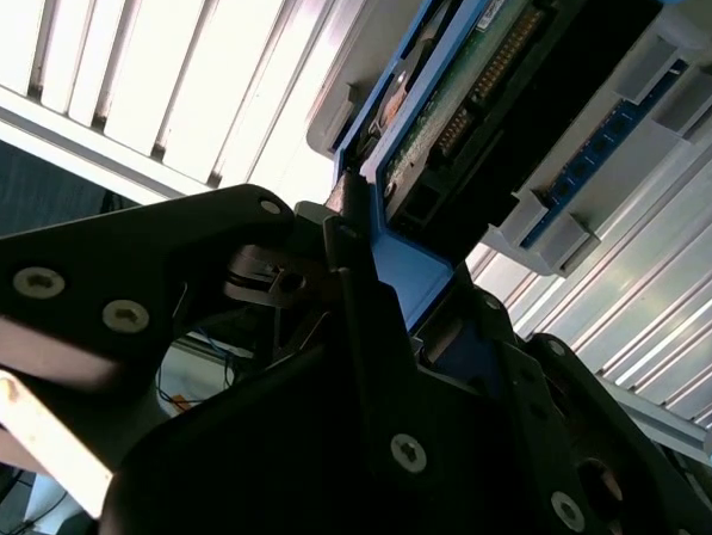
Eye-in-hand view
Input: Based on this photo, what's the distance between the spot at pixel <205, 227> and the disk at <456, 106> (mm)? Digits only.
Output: 67
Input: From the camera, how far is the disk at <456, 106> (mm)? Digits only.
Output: 115
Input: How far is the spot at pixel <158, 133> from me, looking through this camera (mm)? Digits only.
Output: 306
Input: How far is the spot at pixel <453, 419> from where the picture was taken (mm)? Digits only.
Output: 82
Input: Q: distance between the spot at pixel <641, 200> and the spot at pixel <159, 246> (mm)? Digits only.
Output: 336
